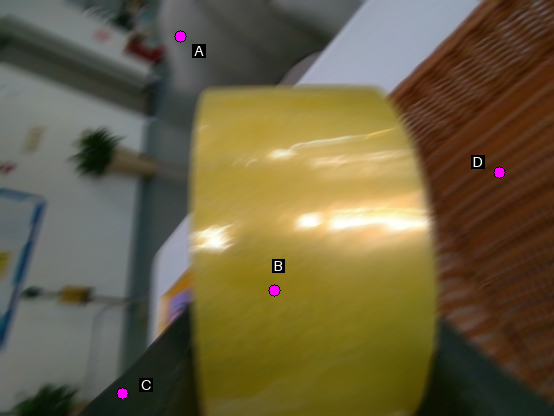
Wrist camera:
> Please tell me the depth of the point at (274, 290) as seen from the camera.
Its depth is about 2.5 in.
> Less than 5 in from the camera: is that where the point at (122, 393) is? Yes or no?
Yes
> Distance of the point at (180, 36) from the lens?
43.9 in from the camera.
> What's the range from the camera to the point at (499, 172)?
It's about 10.8 in away.
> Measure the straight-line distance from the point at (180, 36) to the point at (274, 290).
That's roughly 48.9 in.
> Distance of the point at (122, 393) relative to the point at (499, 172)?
Around 12.0 in.
